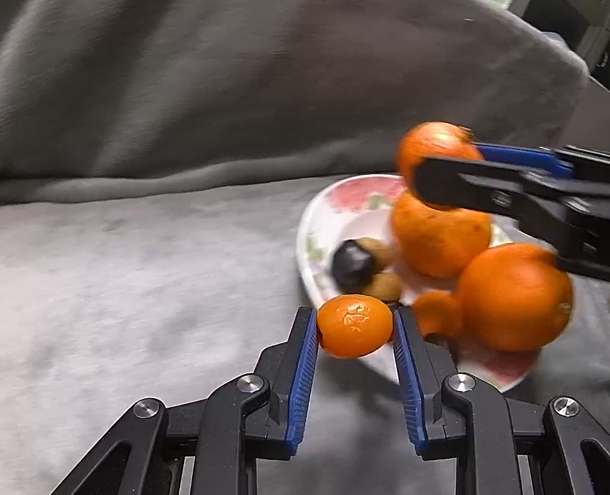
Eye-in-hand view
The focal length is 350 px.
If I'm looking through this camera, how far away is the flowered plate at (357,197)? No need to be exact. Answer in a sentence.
The estimated depth of the flowered plate at (357,197) from the camera is 25 centimetres.
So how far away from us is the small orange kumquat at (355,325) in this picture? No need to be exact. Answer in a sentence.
Relative to the camera, the small orange kumquat at (355,325) sits at a depth of 11 centimetres.
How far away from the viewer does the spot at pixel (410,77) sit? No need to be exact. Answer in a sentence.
From the look of it, the spot at pixel (410,77) is 25 centimetres from the camera.
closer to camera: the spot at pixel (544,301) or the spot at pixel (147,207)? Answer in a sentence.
Out of the spot at pixel (544,301) and the spot at pixel (147,207), closest to the camera is the spot at pixel (544,301).
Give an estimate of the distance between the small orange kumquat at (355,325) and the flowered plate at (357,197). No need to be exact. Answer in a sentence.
A straight line from the small orange kumquat at (355,325) to the flowered plate at (357,197) would be 15 centimetres long.
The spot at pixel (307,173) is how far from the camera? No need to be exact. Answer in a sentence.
The camera sees the spot at pixel (307,173) at a depth of 30 centimetres.
